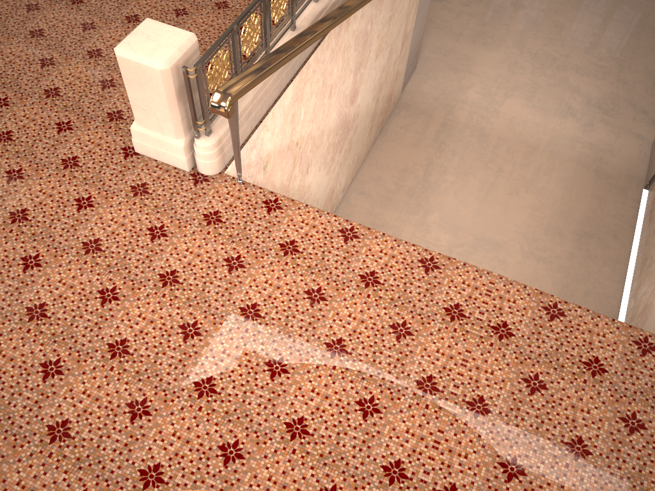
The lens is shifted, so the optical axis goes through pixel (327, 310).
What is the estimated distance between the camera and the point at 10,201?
375cm

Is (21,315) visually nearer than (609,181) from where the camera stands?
Yes

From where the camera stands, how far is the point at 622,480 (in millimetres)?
3003

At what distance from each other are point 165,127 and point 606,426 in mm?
3268

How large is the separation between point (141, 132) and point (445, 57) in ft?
24.0

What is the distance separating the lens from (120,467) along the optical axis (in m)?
2.90

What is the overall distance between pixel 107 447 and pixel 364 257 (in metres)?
1.90

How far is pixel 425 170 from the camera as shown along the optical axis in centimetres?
823

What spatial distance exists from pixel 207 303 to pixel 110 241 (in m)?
0.80

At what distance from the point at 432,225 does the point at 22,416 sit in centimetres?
586

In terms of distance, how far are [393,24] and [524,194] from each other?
2.98 m

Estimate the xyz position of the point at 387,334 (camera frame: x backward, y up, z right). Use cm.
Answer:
(-338, -15, 36)

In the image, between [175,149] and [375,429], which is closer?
[375,429]

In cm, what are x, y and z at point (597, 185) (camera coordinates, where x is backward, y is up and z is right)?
(-826, 183, 396)

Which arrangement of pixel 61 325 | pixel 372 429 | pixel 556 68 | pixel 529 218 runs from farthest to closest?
pixel 556 68
pixel 529 218
pixel 61 325
pixel 372 429

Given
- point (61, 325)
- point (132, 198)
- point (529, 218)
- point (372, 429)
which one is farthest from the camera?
point (529, 218)

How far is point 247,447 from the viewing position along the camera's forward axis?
2987 millimetres

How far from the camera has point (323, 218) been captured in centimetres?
382

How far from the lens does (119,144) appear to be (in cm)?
407

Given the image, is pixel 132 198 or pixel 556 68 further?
pixel 556 68

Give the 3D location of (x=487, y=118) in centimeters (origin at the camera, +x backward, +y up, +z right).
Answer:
(-888, 302, 252)

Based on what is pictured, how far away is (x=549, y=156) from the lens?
8.52m

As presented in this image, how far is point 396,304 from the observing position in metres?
3.49
